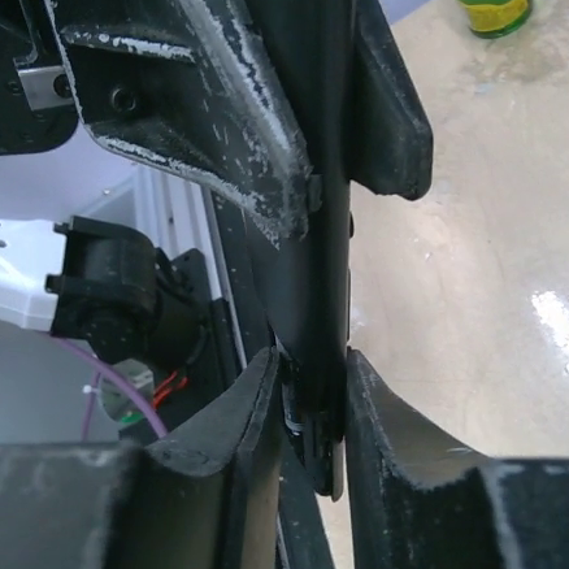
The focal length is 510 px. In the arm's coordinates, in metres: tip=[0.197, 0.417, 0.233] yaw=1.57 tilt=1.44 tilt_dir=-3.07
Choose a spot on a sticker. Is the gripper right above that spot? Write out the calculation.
Sticker: pixel (489, 17)
Going straight down, the gripper lands at: (470, 489)
Error right in the picture ≈ 0.083 m
Error up in the picture ≈ 0.380 m
Picture right, in the arm's axes = (cos(yaw), sin(yaw)) = (cos(1.57), sin(1.57)) = (0.001, 1.000)
Picture up, in the arm's axes = (-sin(yaw), cos(yaw)) = (-1.000, 0.001)
Move = error right × picture right + error up × picture up = 0.083 × (0.001, 1.000) + 0.380 × (-1.000, 0.001) = (-0.380, 0.083) m
Target = tip + move = (0.197, 0.417) + (-0.380, 0.083) = (-0.183, 0.500) m
Distance to move = √((-0.380)² + 0.083²) = 0.389 m
Lined up (within 0.02 m)? 0.389 ≥ 0.02, so no
